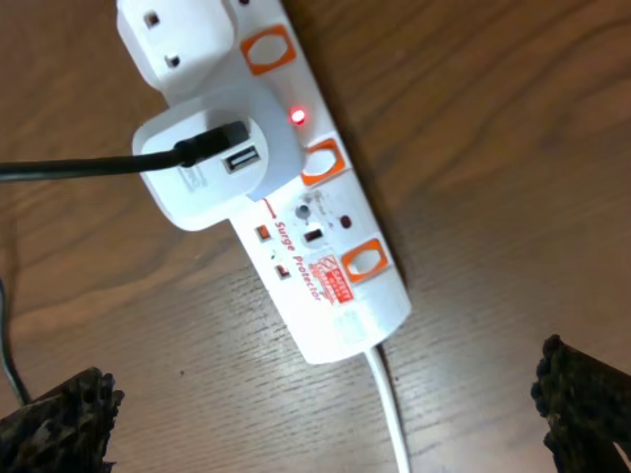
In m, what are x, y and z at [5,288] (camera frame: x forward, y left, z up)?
(0.265, 0.196, -0.033)

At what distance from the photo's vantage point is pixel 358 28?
202 mm

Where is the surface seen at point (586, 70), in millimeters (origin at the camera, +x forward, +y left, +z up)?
(202, -128, 79)

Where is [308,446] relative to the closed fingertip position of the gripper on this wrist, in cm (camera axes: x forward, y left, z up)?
(19.2, 0.3, -10.7)

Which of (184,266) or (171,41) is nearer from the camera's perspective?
(171,41)

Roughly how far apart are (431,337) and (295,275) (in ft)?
0.311

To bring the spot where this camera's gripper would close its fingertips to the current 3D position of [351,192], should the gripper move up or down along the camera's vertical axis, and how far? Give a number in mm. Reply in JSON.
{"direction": "up", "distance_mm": 56}

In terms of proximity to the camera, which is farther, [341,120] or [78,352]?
[78,352]

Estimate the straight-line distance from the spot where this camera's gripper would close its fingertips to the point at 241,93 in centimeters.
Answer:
11.4

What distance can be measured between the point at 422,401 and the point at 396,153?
0.156 m

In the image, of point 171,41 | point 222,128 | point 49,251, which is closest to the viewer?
point 222,128

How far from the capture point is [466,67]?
0.672ft

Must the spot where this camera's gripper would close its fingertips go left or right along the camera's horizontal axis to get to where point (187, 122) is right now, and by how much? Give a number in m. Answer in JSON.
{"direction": "left", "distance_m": 0.047}

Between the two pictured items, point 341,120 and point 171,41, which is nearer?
point 171,41

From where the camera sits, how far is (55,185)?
24.0 cm

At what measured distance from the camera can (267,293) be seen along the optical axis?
251 millimetres

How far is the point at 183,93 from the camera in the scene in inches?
7.46

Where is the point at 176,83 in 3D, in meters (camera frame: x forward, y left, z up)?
(0.187, 0.061, 0.068)

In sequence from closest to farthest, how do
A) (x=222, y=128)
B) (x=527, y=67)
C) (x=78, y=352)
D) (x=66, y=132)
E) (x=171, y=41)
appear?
(x=222, y=128)
(x=171, y=41)
(x=527, y=67)
(x=66, y=132)
(x=78, y=352)

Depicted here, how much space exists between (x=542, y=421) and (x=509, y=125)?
18.3cm

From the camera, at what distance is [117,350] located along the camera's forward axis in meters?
0.273

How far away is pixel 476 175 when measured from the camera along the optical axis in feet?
0.725

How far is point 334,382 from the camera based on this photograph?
268 millimetres

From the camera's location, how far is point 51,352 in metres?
0.278

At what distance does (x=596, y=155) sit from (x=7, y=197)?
32.3 centimetres

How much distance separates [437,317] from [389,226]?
6.2cm

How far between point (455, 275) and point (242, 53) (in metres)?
0.159
